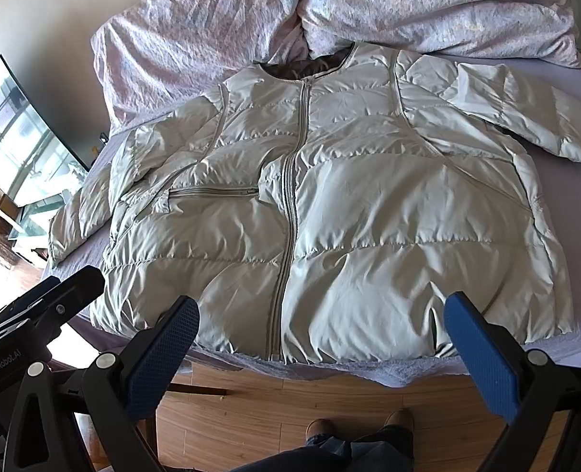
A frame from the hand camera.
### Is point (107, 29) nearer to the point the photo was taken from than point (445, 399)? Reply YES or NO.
YES

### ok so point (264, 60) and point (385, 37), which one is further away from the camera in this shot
Point (264, 60) sits farther back.

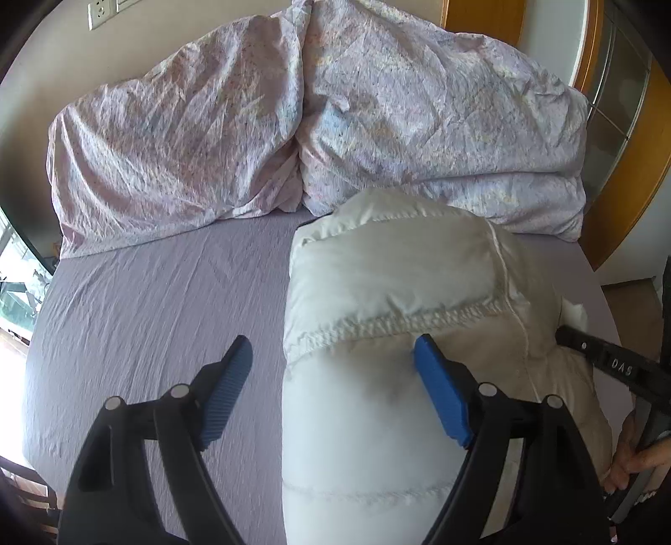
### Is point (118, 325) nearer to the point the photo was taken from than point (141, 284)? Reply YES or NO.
YES

